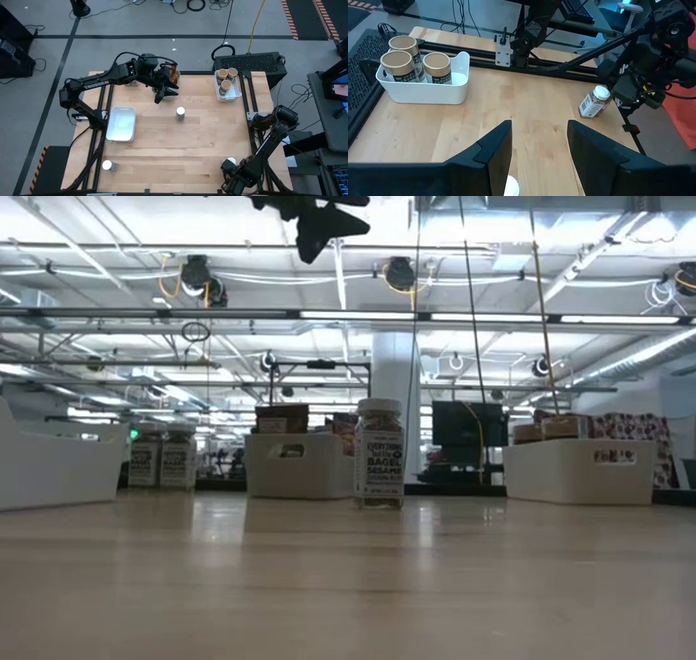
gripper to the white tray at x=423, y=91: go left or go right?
left
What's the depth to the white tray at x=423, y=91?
417mm
